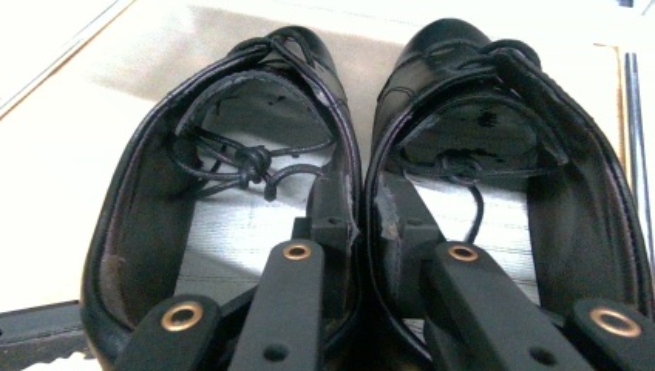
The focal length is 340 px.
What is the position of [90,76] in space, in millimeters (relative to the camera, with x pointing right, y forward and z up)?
(-215, 302, 99)

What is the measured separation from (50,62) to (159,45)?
10.7cm

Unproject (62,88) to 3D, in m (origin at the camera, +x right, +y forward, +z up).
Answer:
(-0.235, 0.296, 0.086)

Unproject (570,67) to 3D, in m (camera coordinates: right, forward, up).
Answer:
(0.196, 0.267, 0.095)

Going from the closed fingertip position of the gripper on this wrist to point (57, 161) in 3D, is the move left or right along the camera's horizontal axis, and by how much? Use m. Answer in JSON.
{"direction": "left", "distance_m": 0.214}

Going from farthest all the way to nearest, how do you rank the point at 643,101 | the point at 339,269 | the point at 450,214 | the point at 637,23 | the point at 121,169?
the point at 637,23 → the point at 643,101 → the point at 450,214 → the point at 121,169 → the point at 339,269

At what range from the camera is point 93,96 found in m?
0.287

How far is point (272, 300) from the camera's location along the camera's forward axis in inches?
2.36

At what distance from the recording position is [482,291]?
0.201ft

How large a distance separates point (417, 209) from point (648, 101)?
0.917 ft

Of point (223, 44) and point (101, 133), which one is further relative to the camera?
point (223, 44)

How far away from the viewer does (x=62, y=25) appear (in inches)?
13.83

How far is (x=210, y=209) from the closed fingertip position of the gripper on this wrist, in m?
0.129

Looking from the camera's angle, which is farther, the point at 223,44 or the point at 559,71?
the point at 223,44

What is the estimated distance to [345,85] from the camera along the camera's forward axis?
0.892 ft

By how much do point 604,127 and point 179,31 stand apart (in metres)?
0.370

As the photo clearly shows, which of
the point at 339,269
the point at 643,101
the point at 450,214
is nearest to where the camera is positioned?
the point at 339,269

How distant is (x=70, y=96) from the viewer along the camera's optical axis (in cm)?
29.0

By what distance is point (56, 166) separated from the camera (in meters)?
0.252

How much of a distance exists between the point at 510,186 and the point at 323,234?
0.556 feet

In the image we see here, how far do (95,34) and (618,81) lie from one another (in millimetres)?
473

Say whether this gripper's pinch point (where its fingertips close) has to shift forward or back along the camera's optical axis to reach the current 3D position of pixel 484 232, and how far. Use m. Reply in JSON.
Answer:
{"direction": "forward", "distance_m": 0.083}

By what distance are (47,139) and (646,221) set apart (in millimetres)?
425

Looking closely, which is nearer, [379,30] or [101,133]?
[101,133]

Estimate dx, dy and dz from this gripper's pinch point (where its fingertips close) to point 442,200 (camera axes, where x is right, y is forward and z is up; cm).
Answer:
(6.3, 9.6, -0.3)

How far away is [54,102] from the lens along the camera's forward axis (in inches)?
11.33

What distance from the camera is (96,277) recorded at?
0.092 meters
